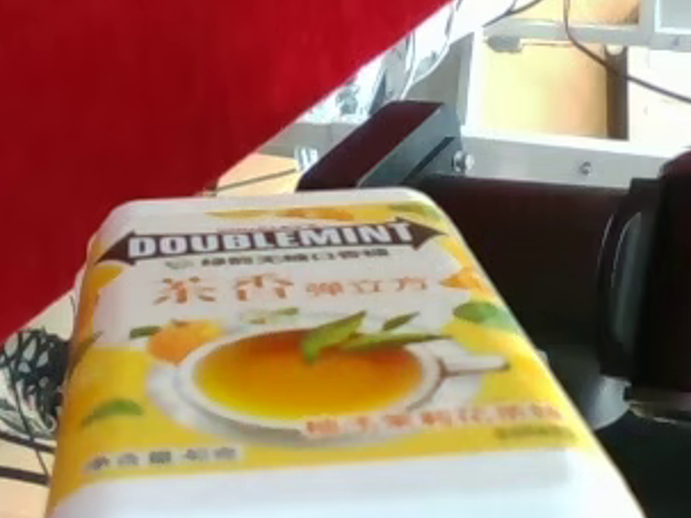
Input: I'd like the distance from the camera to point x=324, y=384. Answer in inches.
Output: 3.9 in.
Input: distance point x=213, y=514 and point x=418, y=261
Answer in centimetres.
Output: 4.0 cm.
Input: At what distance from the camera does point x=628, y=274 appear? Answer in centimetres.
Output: 49.9 cm.
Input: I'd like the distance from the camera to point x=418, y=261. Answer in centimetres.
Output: 12.0 cm.
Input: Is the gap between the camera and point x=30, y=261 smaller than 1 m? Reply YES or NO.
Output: YES.
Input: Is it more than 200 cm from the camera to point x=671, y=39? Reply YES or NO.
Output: NO.
